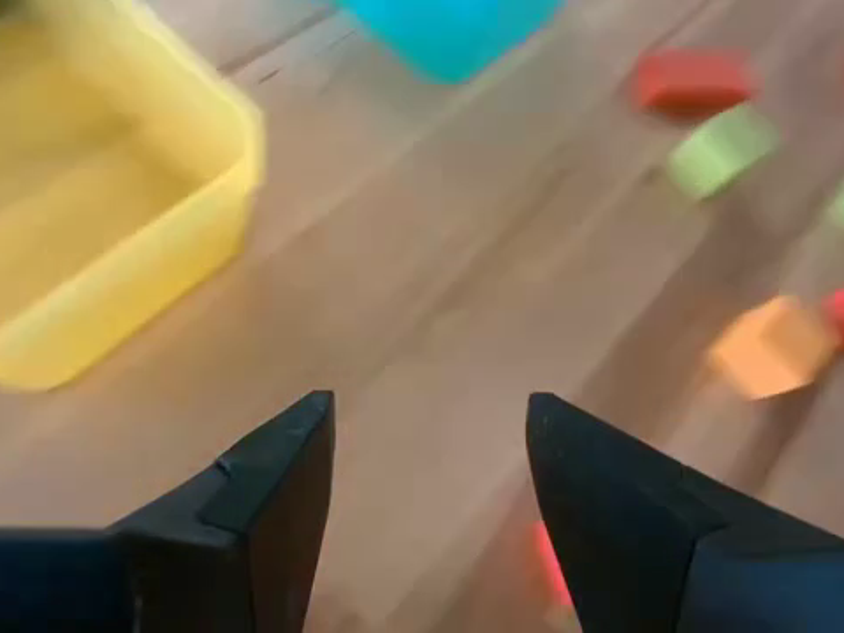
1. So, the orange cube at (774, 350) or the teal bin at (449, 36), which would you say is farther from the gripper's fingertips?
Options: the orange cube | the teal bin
the teal bin
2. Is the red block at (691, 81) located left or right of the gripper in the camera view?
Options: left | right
right
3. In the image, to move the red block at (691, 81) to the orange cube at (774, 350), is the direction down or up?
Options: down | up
down
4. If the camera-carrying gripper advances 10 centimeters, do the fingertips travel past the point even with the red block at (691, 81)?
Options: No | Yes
No
